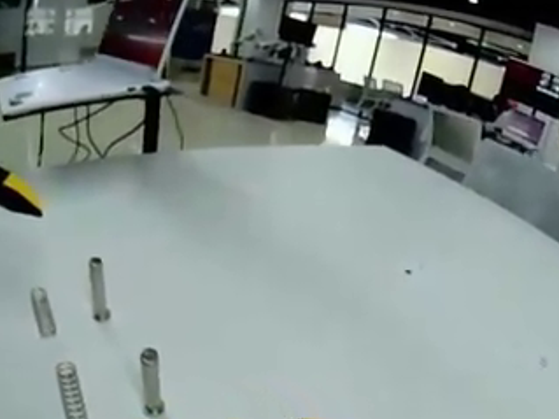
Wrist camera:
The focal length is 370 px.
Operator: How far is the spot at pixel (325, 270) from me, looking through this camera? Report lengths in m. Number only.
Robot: 0.429
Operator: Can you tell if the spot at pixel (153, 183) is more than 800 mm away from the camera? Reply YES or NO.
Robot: NO
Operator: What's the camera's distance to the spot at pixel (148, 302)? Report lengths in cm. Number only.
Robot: 32.0
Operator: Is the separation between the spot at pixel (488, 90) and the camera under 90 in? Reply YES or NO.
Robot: NO
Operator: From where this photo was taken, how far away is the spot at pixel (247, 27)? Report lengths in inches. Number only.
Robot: 225.2
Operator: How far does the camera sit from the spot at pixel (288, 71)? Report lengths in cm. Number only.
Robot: 526.2
